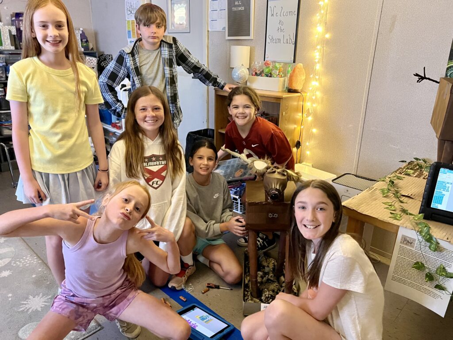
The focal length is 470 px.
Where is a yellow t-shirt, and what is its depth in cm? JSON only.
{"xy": [54, 113], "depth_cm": 172.8}
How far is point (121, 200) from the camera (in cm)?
156.4
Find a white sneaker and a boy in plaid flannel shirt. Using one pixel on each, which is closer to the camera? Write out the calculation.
White sneaker: at (182, 276), depth ≈ 198.8 cm
Boy in plaid flannel shirt: at (153, 64), depth ≈ 231.6 cm
Depths: 198.8 < 231.6
Answer: white sneaker
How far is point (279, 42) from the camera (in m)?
2.59
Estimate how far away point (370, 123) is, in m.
2.34
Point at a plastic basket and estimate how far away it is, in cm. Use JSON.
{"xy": [237, 198], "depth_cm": 248.2}
